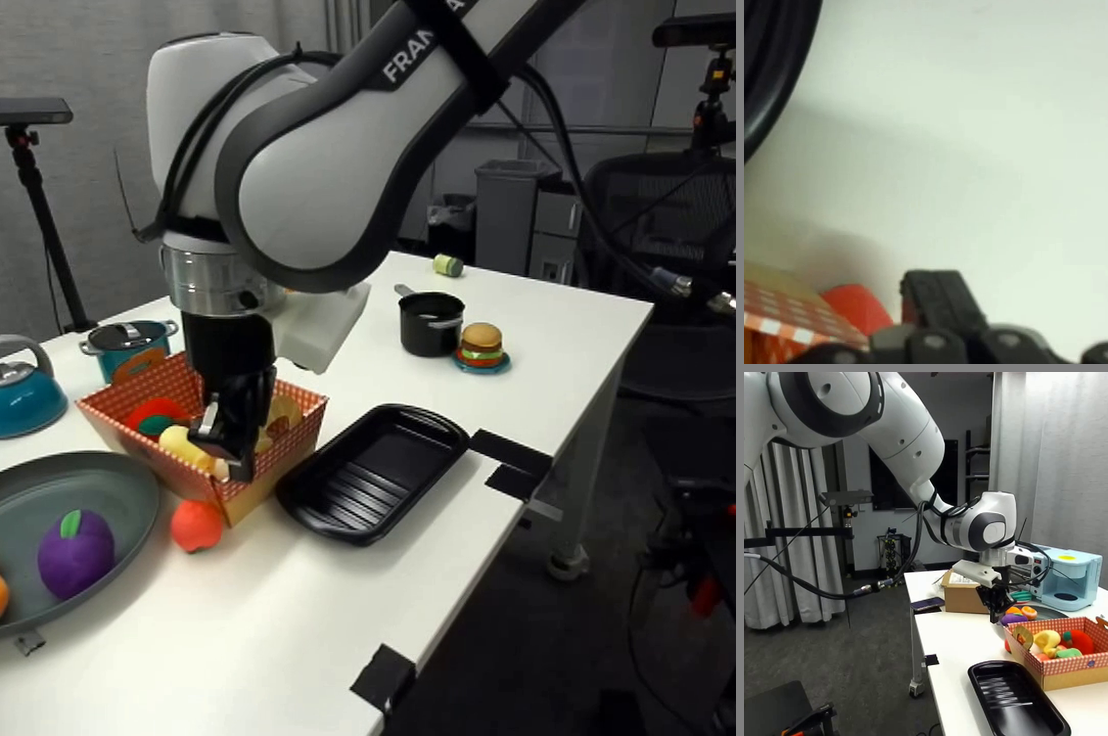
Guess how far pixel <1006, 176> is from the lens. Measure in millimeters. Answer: 290
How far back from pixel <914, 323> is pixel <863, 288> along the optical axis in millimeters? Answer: 131
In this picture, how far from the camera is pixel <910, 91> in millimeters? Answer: 271
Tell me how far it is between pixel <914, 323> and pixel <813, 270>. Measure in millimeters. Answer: 150
